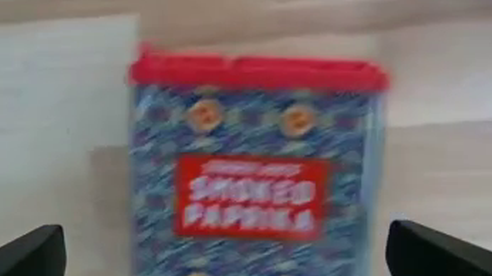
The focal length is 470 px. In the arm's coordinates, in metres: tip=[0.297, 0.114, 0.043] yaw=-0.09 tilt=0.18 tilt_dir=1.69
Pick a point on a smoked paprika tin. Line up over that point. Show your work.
Smoked paprika tin: pixel (258, 135)
Where the gripper would land: (238, 244)
Offset right in the picture ≈ 0.005 m
Offset up in the picture ≈ 0.027 m
Picture right, in the arm's axes = (cos(yaw), sin(yaw)) = (cos(-0.09), sin(-0.09)) = (0.996, -0.090)
Picture up, in the arm's axes = (-sin(yaw), cos(yaw)) = (0.090, 0.996)
Move = offset right × picture right + offset up × picture up = 0.005 × (0.996, -0.090) + 0.027 × (0.090, 0.996) = (0.007, 0.026) m
Goal = tip + move = (0.297, 0.114) + (0.007, 0.026) = (0.304, 0.140) m
Distance to move = √(0.007² + 0.026²) = 0.027 m
Lined up before the move (within 0.02 m)? 0.027 ≥ 0.02, so no
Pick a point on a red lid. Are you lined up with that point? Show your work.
Red lid: pixel (182, 70)
Where the gripper would land: (238, 244)
Offset right in the picture ≈ -0.014 m
Offset up in the picture ≈ 0.041 m
Picture right, in the arm's axes = (cos(yaw), sin(yaw)) = (cos(-0.09), sin(-0.09)) = (0.996, -0.090)
Picture up, in the arm's axes = (-sin(yaw), cos(yaw)) = (0.090, 0.996)
Move = offset right × picture right + offset up × picture up = -0.014 × (0.996, -0.090) + 0.041 × (0.090, 0.996) = (-0.010, 0.042) m
Goal = tip + move = (0.297, 0.114) + (-0.010, 0.042) = (0.287, 0.156) m
Distance to move = √((-0.010)² + 0.042²) = 0.043 m
Lined up (within 0.02 m)? 0.043 ≥ 0.02, so no
